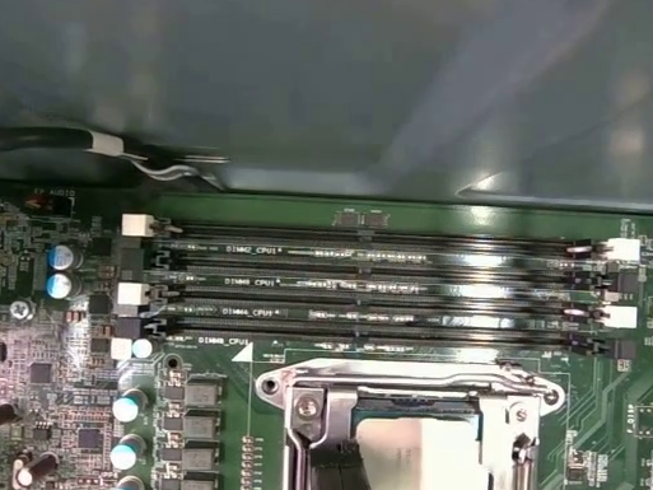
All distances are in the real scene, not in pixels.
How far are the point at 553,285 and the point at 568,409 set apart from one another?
0.140 ft

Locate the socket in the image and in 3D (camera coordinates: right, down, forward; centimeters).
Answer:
(413,438), at (2.9, 6.4, 16.5)

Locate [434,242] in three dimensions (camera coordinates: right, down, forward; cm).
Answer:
(3.6, -0.1, 16.8)

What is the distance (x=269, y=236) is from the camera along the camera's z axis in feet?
0.541

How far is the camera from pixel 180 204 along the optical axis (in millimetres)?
164

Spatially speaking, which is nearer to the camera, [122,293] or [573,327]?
[122,293]

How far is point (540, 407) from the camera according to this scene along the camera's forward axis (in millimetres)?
166

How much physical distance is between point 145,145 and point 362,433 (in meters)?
0.111

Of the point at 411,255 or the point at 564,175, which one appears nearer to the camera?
the point at 564,175

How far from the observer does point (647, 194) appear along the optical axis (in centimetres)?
15.2

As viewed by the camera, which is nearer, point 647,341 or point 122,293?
point 122,293

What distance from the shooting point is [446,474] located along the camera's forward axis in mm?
160

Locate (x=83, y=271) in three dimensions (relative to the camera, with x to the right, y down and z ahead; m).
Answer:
(-0.080, 0.009, 0.162)

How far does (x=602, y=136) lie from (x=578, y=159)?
0.018 metres

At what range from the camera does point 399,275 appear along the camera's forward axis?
0.548 feet

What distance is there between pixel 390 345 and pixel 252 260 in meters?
0.053

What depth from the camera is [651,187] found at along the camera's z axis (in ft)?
0.463

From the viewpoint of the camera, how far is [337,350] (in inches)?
6.50
